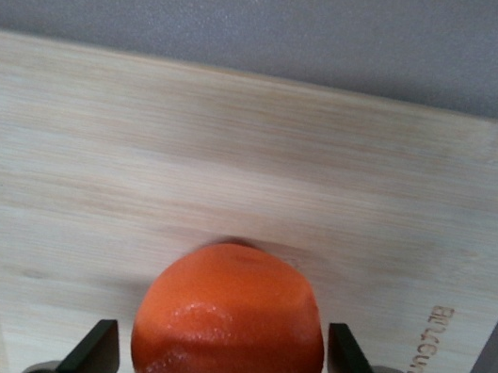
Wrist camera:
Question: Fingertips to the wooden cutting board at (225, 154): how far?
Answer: 8.4 cm

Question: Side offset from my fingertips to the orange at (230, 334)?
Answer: right: 0.5 cm

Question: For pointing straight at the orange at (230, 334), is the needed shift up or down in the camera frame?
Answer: up

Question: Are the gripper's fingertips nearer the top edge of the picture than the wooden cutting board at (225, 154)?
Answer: no

